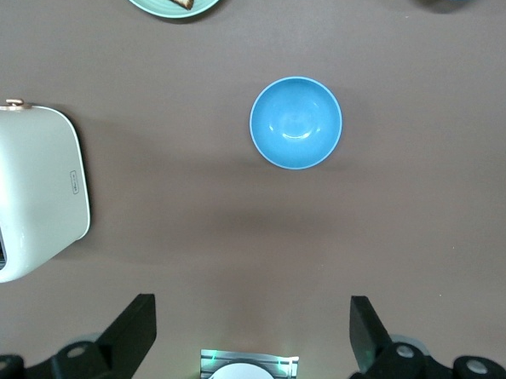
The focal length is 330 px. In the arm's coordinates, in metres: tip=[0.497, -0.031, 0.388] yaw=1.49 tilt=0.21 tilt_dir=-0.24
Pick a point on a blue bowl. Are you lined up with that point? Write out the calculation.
Blue bowl: at (296, 118)
Spot straight below the gripper: (275, 148)
Error right in the picture ≈ 0.032 m
Error up in the picture ≈ 0.044 m
Picture right, in the arm's axes = (cos(yaw), sin(yaw)) = (cos(1.49), sin(1.49)) = (0.081, 0.997)
Picture up, in the arm's axes = (-sin(yaw), cos(yaw)) = (-0.997, 0.081)
Move = error right · picture right + error up · picture up = 0.032 · (0.081, 0.997) + 0.044 · (-0.997, 0.081) = (-0.041, 0.035) m
Target = tip + move = (0.497, -0.031) + (-0.041, 0.035) = (0.456, 0.004) m
Distance to move = √((-0.041)² + 0.035²) = 0.054 m
Lined up (within 0.02 m)? 0.054 ≥ 0.02, so no
